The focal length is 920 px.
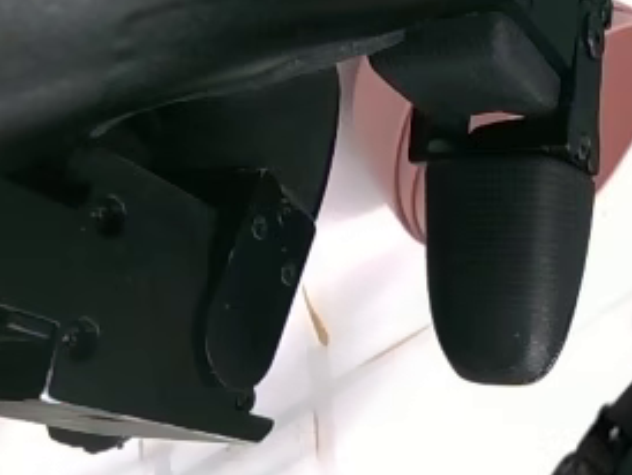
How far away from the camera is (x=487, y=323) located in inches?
5.35

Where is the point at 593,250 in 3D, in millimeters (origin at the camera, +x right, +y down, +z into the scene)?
(177, 8, 566)

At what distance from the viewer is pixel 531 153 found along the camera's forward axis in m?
0.129

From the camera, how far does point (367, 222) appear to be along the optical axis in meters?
0.423

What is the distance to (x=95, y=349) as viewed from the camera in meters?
0.092

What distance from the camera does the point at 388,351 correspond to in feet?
1.613

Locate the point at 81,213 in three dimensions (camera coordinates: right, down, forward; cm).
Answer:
(-2.1, -0.2, 9.0)

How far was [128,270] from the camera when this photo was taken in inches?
3.76

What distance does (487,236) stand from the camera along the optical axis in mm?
133

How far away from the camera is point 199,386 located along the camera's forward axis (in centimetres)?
10.4

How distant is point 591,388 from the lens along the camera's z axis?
0.685 meters

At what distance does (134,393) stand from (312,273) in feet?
1.062

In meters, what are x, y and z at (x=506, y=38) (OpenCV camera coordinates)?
(0.025, -0.026, 0.116)
